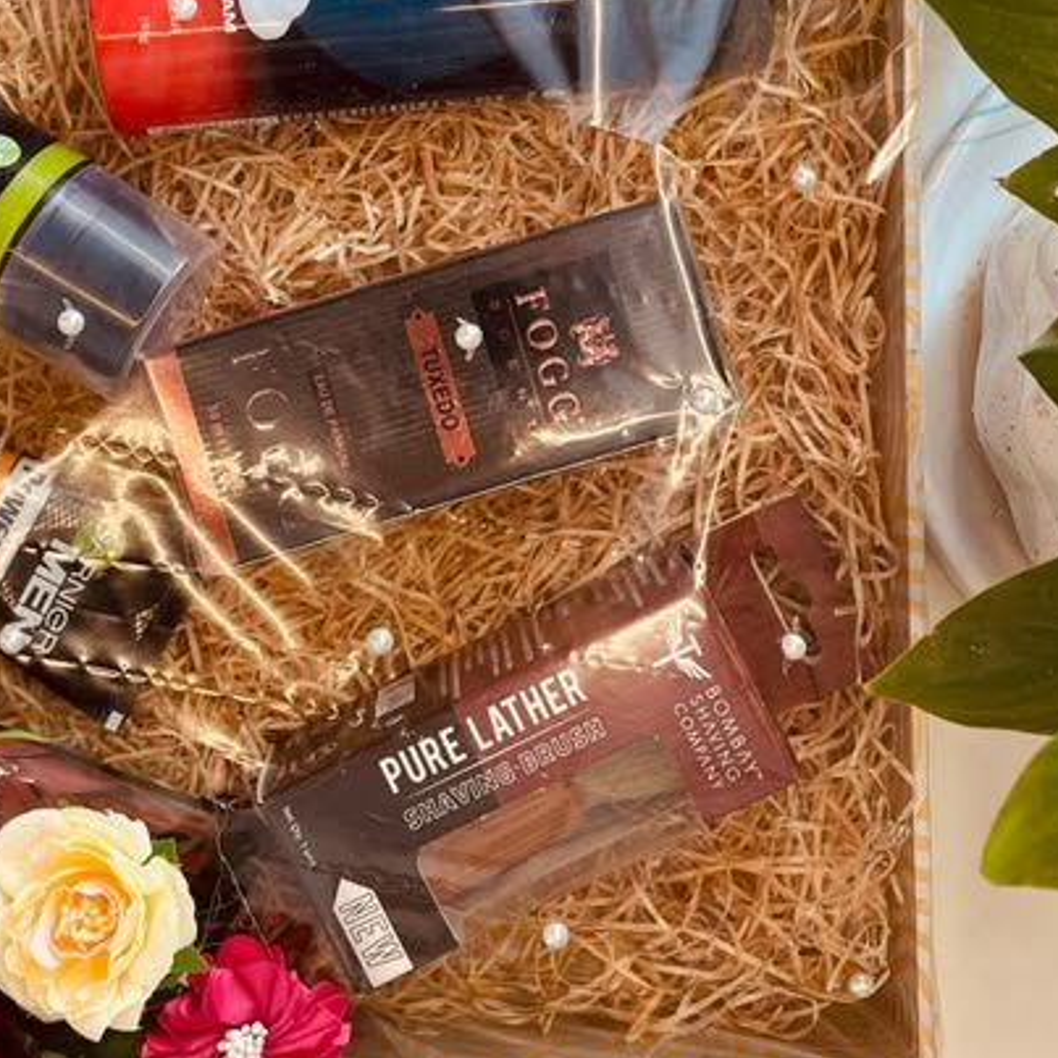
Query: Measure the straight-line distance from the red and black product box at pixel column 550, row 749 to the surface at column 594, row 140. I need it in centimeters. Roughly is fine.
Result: 15 cm
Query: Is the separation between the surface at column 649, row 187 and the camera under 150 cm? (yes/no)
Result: yes
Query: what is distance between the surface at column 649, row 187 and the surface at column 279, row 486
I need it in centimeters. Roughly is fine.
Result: 12 cm
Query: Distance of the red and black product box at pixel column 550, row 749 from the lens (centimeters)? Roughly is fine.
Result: 63 cm
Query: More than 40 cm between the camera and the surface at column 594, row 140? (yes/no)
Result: yes
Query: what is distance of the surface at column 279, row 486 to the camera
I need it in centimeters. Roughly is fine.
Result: 63 cm
